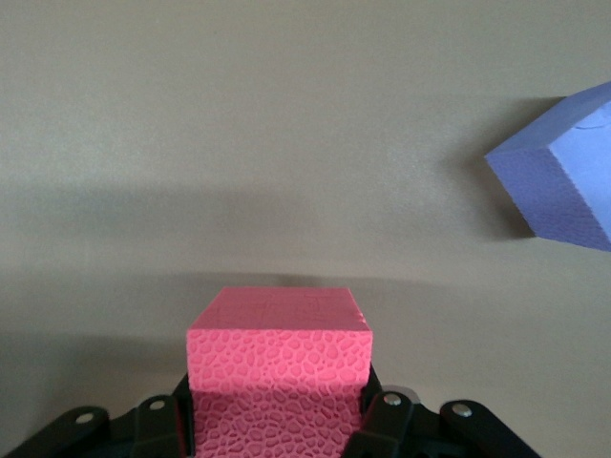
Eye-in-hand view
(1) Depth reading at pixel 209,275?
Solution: Approx. 0.226 meters
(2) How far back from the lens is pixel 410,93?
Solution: Approx. 0.212 meters
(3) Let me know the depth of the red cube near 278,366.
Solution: Approx. 0.120 meters
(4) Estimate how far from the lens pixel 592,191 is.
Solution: Approx. 0.160 meters
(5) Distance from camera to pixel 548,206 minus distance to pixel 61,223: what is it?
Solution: Approx. -0.038 meters
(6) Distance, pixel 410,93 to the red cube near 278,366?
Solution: Approx. 0.169 meters
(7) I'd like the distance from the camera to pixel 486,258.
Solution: Approx. 0.221 meters
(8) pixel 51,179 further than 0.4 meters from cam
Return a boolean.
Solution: False
